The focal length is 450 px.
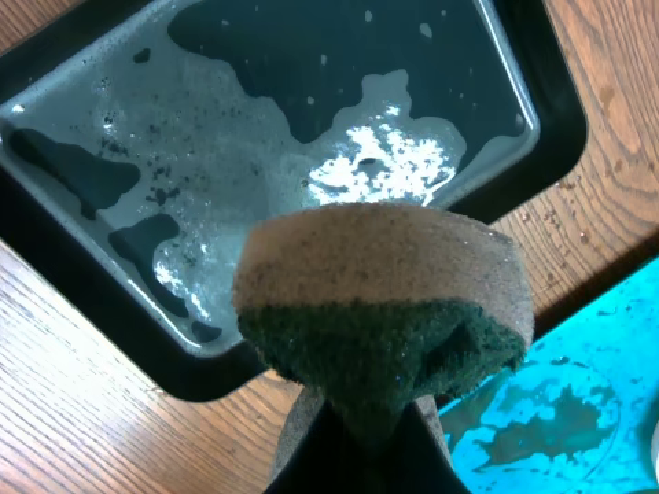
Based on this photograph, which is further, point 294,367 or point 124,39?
point 124,39

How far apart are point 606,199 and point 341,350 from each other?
28.6 cm

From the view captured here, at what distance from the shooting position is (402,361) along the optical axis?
0.075 meters

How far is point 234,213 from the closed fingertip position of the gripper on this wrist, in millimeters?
180

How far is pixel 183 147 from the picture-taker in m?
0.241

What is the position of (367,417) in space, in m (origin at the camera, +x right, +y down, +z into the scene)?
(0.006, 0.029, 0.074)

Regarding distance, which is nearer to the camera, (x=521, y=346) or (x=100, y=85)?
(x=521, y=346)

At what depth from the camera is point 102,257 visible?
0.254m

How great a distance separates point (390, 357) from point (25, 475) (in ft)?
1.104

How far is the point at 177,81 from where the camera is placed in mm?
230

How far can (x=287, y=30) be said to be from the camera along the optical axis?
227mm

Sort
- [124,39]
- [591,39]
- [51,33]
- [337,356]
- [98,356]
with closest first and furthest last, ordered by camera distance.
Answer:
[337,356], [51,33], [124,39], [591,39], [98,356]

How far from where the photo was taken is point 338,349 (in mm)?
76

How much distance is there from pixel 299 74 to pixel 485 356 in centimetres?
19.1

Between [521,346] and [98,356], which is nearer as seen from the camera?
[521,346]

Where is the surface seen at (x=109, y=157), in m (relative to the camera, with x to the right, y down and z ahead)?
(-0.112, -0.046, 0.238)

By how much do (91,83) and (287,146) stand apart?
98 mm

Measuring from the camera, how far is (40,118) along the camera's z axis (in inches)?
8.96

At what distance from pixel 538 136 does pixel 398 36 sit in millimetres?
103

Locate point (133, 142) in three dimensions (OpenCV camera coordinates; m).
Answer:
(-0.100, -0.054, 0.237)

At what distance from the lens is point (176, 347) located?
0.902 ft

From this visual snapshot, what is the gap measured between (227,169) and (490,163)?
0.505 ft

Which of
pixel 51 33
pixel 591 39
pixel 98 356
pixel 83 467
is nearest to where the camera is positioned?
pixel 51 33

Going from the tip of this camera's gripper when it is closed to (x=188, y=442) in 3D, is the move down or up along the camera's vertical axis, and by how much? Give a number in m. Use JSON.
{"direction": "down", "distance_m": 0.100}

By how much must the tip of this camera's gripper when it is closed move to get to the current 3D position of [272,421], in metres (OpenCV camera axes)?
(-0.046, 0.088, 0.220)

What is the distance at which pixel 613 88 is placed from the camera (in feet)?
0.853

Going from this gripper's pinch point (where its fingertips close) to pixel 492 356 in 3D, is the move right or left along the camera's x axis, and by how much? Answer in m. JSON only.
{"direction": "right", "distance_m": 0.026}
